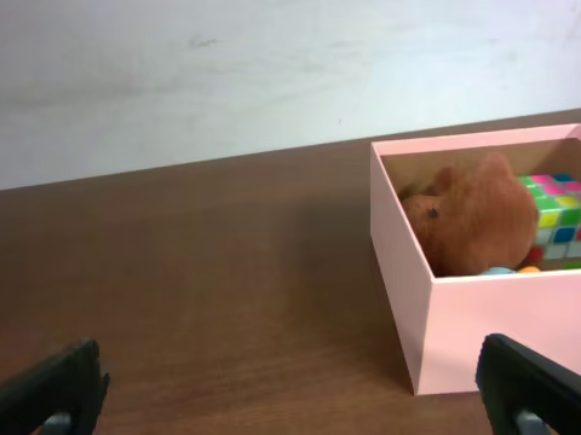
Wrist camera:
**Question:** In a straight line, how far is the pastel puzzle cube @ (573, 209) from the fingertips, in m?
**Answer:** Distance is 0.321 m.

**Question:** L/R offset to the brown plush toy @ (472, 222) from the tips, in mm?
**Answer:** Looks like 134 mm right.

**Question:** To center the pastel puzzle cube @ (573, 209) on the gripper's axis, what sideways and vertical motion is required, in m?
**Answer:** It's 0.227 m right and 0.061 m down.

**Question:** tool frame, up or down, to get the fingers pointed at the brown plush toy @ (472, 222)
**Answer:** Move the gripper down.

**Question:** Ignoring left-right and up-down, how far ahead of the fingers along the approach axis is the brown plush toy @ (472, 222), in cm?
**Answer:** 19.3 cm.

